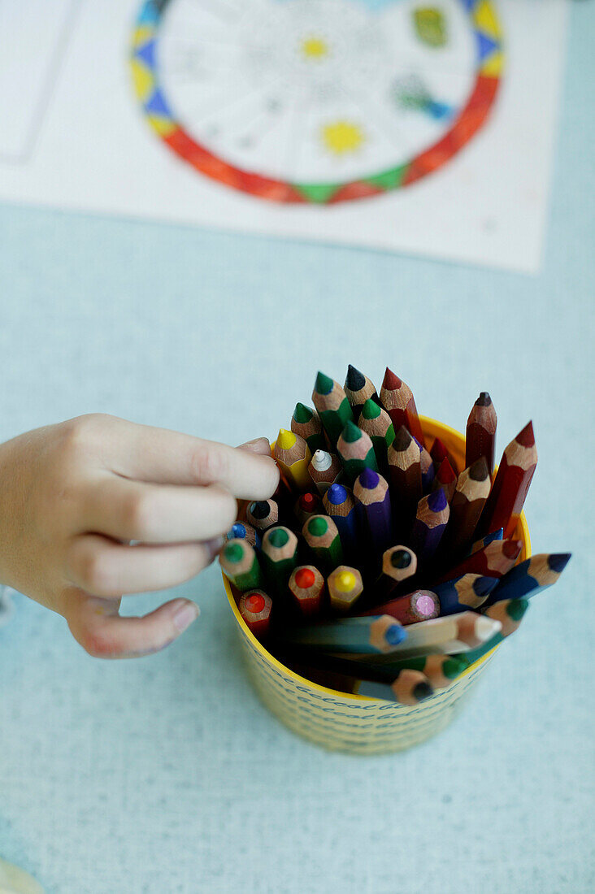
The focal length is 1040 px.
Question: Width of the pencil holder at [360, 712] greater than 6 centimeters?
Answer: yep

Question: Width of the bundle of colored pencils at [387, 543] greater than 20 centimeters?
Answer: nope

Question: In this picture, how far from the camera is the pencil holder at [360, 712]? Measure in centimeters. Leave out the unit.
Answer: 26.1

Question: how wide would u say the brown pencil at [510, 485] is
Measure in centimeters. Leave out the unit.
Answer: 0.8

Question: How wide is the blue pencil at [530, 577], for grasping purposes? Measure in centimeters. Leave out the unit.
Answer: 0.8

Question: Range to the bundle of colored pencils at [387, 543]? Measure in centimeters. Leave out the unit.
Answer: 25.9

